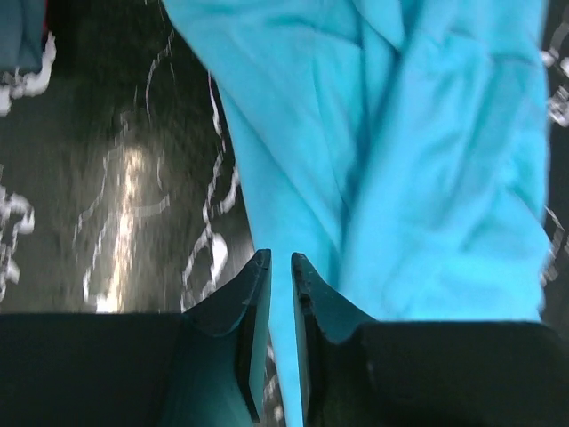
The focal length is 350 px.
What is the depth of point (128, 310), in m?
0.197
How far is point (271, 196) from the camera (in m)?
0.188
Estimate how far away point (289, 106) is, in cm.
17.2
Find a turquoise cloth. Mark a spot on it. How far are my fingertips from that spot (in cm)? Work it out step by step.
Where the fingertips would meet: pixel (281, 261), depth ≈ 14.9 cm
Turquoise cloth: pixel (388, 119), depth ≈ 17.4 cm
Ahead = object depth − fingertip depth = 17.4 − 14.9 = 2.5 cm
Right of the fingertips ≈ 5.3 cm
Down from the fingertips ≈ -6.8 cm
Straight-line distance = √(ahead² + right² + down²) = √(2.5² + 5.3² + (-6.8)²) = 9.0 cm
